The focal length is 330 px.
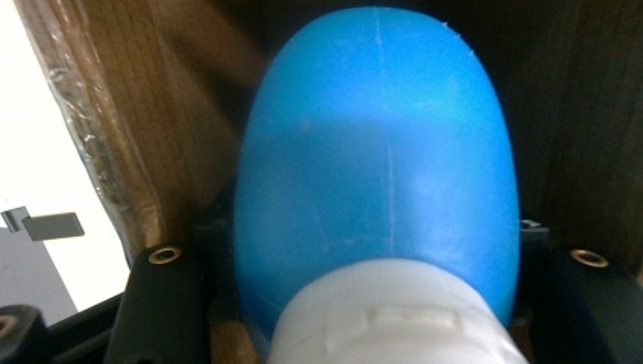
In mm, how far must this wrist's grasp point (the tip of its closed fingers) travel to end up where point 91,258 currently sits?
272

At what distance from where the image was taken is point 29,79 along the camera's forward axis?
223 mm

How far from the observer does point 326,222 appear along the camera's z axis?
66mm

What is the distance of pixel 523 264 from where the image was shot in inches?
3.18

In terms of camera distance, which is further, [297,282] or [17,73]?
[17,73]

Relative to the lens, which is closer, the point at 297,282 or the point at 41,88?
the point at 297,282

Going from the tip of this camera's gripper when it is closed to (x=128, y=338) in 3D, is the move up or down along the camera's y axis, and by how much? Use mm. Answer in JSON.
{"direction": "down", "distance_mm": 18}

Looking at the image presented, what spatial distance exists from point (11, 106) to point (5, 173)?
0.06 meters

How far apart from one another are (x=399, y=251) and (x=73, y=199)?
287 mm

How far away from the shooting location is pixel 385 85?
0.07 m

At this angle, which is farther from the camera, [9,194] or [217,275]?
[9,194]

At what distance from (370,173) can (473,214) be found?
0.078 ft

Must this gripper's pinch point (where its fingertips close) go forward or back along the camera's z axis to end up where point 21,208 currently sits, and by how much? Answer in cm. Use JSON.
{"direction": "forward", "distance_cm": 15.1}

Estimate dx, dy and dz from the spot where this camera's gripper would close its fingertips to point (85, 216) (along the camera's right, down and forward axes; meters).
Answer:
(-0.200, 0.020, 0.150)

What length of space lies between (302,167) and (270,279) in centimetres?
2.5

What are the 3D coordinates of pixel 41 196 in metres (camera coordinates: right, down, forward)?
(-0.223, 0.011, 0.259)

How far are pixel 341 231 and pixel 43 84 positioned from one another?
0.26 metres

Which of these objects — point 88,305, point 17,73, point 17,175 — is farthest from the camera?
point 88,305

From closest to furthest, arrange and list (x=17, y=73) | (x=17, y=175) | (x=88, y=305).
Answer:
(x=17, y=73) < (x=17, y=175) < (x=88, y=305)

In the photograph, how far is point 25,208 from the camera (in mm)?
265

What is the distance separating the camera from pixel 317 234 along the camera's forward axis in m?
0.07

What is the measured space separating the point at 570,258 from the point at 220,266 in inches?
3.16

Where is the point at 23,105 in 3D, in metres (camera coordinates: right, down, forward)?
(-0.210, -0.054, 0.230)

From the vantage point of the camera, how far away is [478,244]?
0.07m

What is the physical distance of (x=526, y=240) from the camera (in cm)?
8.0

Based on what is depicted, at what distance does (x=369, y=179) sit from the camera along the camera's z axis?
66mm

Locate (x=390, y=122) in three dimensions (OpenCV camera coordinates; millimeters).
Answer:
(14, -12, 67)
